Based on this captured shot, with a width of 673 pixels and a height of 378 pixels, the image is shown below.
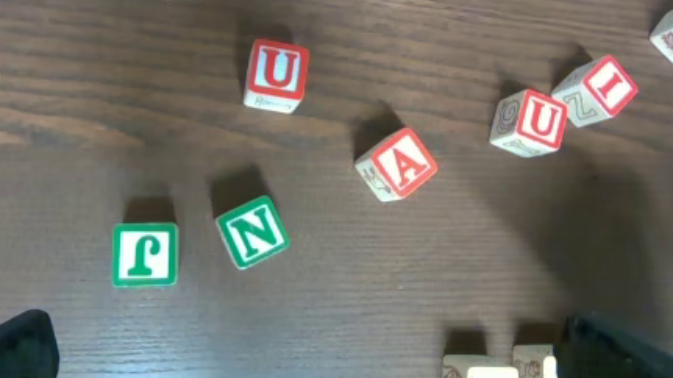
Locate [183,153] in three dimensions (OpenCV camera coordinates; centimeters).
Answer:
(-8.6, -2.0, 28.0)

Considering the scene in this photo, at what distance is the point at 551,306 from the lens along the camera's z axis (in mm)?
332

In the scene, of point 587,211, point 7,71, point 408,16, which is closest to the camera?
point 7,71

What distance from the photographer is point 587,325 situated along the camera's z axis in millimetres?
91

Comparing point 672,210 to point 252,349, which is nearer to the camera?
point 252,349

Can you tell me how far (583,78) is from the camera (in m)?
0.318

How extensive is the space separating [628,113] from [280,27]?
248mm

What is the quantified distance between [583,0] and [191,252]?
1.037ft

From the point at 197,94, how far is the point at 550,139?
209mm

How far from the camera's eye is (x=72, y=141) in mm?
264

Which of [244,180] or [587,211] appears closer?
[244,180]

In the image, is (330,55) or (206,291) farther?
(330,55)

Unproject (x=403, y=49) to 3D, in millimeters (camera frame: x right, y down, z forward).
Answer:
(42, -89, 322)

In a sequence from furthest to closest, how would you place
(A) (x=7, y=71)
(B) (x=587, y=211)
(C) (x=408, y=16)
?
1. (B) (x=587, y=211)
2. (C) (x=408, y=16)
3. (A) (x=7, y=71)

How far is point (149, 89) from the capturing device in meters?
0.278

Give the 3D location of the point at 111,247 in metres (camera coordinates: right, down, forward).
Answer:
(-0.121, 0.031, 0.266)

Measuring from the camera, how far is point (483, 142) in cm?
33.0

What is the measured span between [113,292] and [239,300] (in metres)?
0.067

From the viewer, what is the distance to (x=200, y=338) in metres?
0.275

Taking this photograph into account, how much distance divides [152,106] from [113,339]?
0.127 metres

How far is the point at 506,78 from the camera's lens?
33.9 cm

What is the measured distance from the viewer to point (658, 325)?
1.153 feet

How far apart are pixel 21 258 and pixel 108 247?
43 mm
